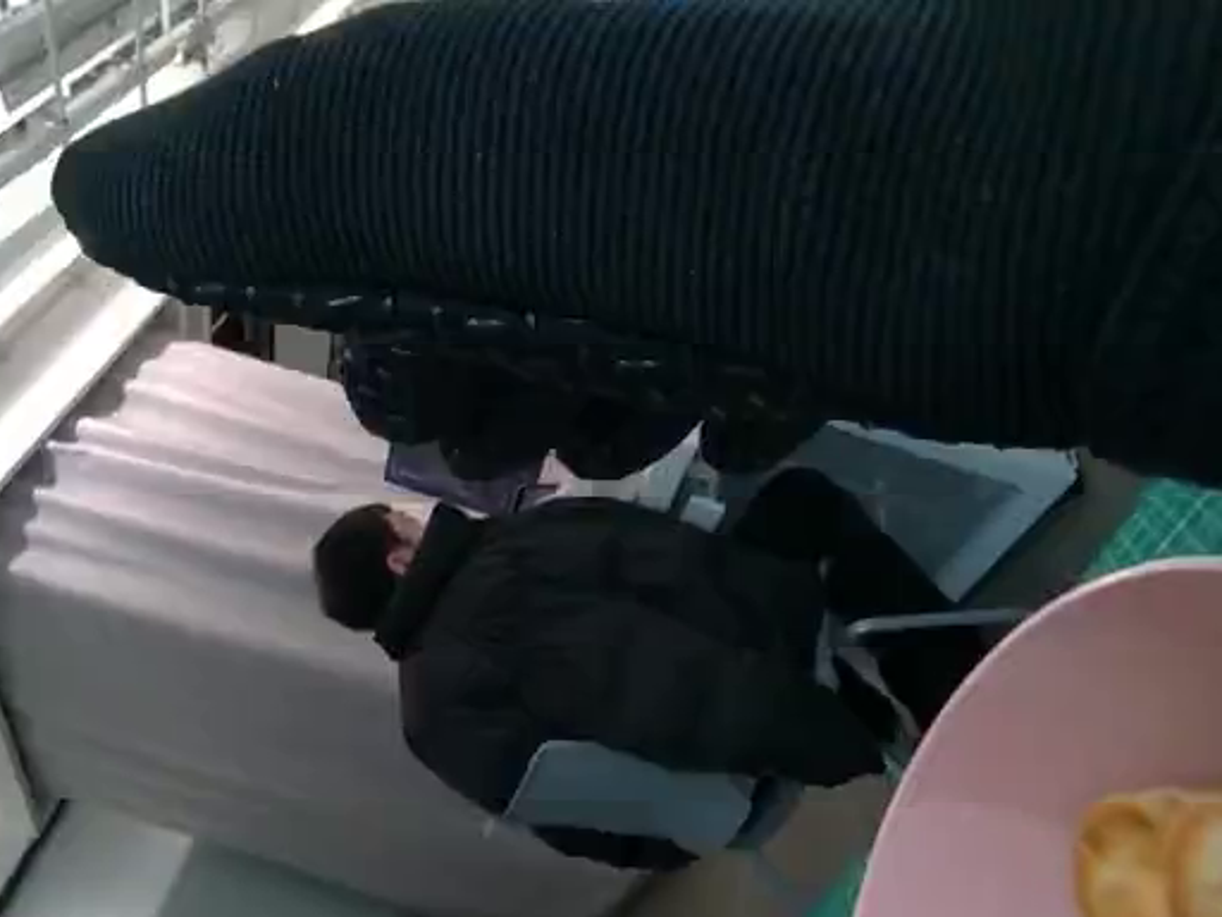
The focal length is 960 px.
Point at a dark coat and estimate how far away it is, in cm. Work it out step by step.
Position in the image: (578, 619)
Endpoints: (402, 666), (818, 630)
Size in pixels = √((818 - 402)² + (666 - 630)²) = 418 px
True size ≈ 55.7 cm
Depth = focal length × true size / size in pixels = 960 × 55.7 / 418 = 127.9 cm
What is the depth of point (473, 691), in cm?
123.1
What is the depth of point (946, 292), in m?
0.06
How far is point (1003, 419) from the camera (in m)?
0.07
